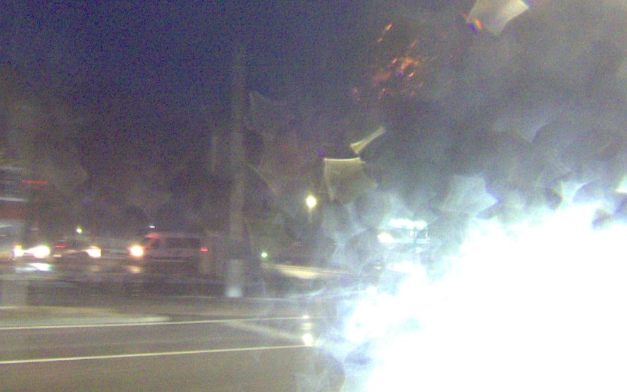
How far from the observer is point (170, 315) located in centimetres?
1233

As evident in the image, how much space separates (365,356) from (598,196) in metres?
55.1

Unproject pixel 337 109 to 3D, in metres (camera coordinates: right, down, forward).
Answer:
(0.18, -0.70, 5.50)

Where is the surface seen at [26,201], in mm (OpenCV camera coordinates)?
(-5666, 72, 11640)

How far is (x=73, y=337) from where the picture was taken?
9186 millimetres

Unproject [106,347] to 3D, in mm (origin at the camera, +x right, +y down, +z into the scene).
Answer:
(-2822, 1987, 8087)

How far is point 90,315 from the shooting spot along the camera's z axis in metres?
11.6

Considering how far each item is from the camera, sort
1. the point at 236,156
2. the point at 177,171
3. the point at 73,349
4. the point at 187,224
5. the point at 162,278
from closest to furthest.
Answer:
1. the point at 73,349
2. the point at 236,156
3. the point at 162,278
4. the point at 187,224
5. the point at 177,171

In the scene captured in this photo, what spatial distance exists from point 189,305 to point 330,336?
9.87 meters

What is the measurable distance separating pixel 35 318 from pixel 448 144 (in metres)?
37.6

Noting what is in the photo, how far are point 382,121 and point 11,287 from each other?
8994 mm

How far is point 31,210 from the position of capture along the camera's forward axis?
11651mm

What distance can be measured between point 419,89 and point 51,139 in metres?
46.7

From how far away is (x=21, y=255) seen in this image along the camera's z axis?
11.4 m

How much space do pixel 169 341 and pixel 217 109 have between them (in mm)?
11717

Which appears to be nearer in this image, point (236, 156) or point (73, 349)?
point (73, 349)

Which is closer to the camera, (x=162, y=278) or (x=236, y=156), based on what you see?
(x=236, y=156)

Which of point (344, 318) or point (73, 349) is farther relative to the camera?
point (73, 349)

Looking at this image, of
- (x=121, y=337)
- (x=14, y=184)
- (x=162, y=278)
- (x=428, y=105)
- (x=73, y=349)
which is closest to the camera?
(x=428, y=105)

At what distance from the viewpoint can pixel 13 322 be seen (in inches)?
412

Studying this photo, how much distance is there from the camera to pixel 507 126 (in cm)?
2859

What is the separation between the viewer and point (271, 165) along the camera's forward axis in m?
20.1

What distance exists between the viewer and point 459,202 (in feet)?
151
